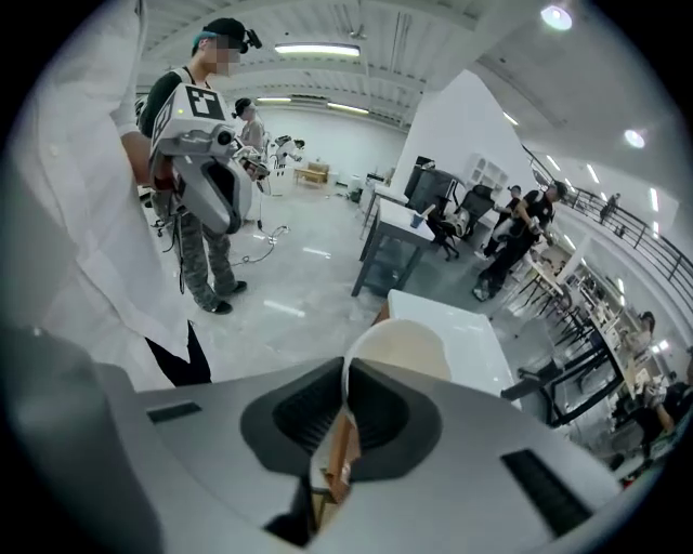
Of the counter located at (455, 328) and the spot at (479, 229), which sits deeper in the scene? Answer in a sentence.
Ranking the counter located at (455, 328) and the spot at (479, 229) by depth, the farther comes out as the spot at (479, 229).
Which has the larger distance to the camera, the spot at (311, 129) or the spot at (321, 200)? Answer in a sentence.
Comparing how far the spot at (311, 129) and the spot at (321, 200) are from the camera, the farther is the spot at (311, 129).
From where this photo was taken, how far away is the spot at (290, 197) in feet? Answer in a sentence.
The estimated depth of the spot at (290, 197) from the camera is 11 feet.
How far from the camera would you say the spot at (284, 215) is in feet? Answer in a sentence.
The photo places the spot at (284, 215) at a depth of 8 feet.
How far away from the viewer does the spot at (290, 238) sit in feet? Answer in a sentence.
In this image, the depth of the spot at (290, 238) is roughly 7 feet.
